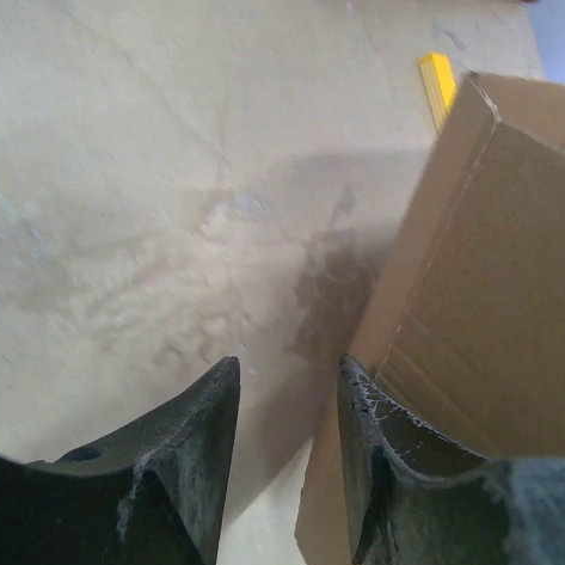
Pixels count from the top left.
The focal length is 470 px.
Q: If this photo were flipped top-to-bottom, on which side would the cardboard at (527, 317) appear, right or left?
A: right
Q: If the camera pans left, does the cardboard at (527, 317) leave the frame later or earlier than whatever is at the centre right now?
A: earlier
